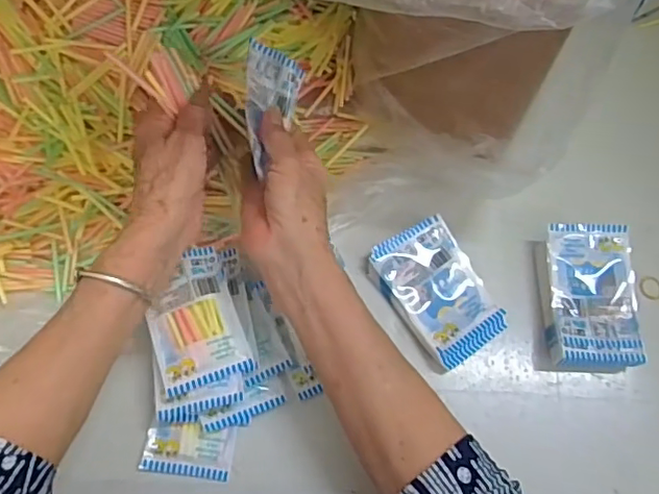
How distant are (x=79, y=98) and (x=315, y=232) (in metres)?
0.247

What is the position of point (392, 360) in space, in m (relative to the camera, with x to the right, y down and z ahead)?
(0.040, 0.072, 0.372)

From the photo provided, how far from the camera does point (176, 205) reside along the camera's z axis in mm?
381

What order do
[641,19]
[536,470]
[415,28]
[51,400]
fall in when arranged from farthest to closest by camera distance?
[641,19], [536,470], [415,28], [51,400]

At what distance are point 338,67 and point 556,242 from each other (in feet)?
0.795

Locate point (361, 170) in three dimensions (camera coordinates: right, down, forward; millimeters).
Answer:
(28, -68, 518)

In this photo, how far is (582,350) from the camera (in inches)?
17.82

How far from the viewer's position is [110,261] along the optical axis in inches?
14.59

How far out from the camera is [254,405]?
451 mm

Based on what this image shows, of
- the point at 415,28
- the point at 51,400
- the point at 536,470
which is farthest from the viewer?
the point at 536,470

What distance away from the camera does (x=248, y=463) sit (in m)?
0.446

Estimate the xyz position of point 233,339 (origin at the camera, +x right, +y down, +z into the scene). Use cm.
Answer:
(-7.2, 6.9, 43.7)

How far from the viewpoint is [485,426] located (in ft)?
1.549

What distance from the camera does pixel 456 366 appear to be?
0.466m

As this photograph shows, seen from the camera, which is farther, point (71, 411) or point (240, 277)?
point (240, 277)

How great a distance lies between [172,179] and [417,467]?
0.237 metres

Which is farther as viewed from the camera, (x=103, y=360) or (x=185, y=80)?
(x=185, y=80)

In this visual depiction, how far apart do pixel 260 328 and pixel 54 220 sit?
0.196 meters

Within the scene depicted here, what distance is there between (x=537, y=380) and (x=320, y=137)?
0.282 m

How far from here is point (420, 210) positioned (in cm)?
51.5

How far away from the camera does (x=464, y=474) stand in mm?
351

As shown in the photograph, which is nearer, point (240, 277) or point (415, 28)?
point (415, 28)

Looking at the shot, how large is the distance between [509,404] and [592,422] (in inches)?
2.64
